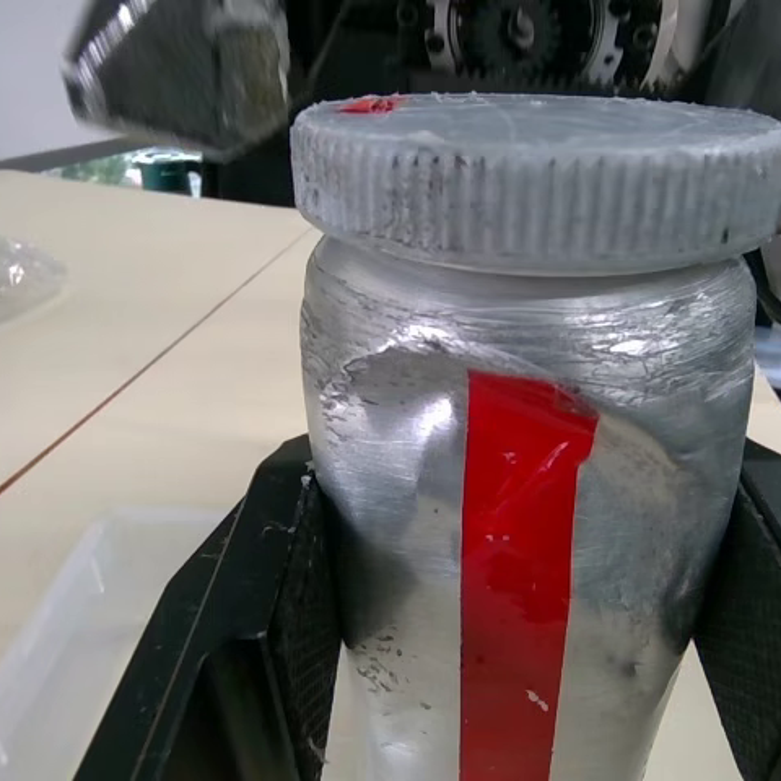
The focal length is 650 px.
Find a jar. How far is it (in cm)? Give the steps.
Position in the image: (526, 539)
Opposite edges: (311, 437), (742, 437)
Size in the image = 742 − 311 = 431 px
Real size ≈ 4.5 cm
Distance from the camera = focal length × real size ÷ size in the image = 650 × 4.5 ÷ 431 = 6.8 cm
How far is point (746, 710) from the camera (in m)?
0.07
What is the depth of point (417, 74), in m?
0.12
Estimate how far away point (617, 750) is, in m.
0.08
